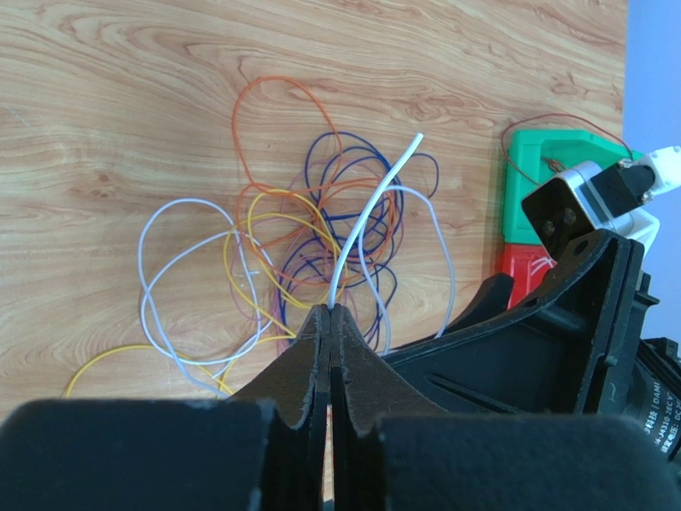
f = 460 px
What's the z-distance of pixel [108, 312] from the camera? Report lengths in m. Around 0.305 meters
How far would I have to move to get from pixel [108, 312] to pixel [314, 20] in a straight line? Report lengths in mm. Around 279 millimeters
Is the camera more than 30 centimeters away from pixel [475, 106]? Yep
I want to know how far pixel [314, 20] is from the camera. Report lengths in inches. Around 15.0 inches
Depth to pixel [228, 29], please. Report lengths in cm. Around 34.0 centimeters
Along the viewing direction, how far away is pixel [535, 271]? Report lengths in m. Around 0.496 meters
